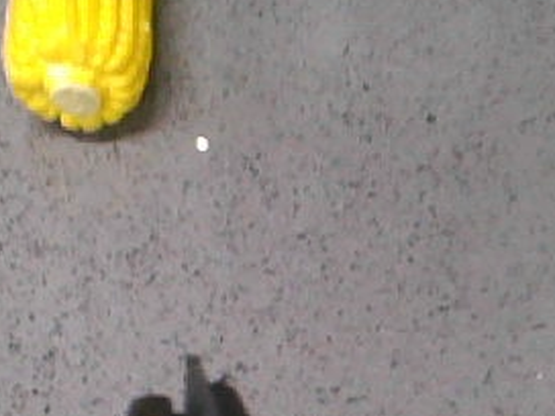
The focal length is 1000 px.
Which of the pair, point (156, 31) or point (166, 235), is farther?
point (156, 31)

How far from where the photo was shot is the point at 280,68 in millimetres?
380

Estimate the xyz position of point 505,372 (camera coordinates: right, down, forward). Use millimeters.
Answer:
(66, 48, 304)

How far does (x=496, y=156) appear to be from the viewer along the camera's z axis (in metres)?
0.358

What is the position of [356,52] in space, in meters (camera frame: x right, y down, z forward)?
(0.030, -0.060, 0.388)

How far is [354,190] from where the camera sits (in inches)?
13.55

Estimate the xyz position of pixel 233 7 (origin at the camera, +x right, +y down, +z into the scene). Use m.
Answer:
(-0.018, -0.080, 0.401)

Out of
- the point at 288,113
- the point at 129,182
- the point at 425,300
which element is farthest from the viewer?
the point at 288,113

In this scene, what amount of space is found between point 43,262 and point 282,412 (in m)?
0.091

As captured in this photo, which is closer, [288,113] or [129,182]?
[129,182]

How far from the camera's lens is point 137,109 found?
363 millimetres

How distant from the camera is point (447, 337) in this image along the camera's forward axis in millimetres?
310

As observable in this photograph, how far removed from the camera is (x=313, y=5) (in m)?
0.404

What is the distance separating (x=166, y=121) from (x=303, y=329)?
0.098 metres

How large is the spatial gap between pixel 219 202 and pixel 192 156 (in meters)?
0.023

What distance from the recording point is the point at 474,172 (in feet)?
1.156

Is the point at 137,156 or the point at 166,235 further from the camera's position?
the point at 137,156

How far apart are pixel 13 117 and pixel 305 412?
0.503 feet

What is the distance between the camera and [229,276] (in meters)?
0.318

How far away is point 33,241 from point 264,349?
0.084 meters

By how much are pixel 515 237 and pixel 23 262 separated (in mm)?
159

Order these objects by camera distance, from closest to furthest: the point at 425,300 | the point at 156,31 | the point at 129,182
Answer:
the point at 425,300, the point at 129,182, the point at 156,31

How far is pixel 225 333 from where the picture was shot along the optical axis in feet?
1.002
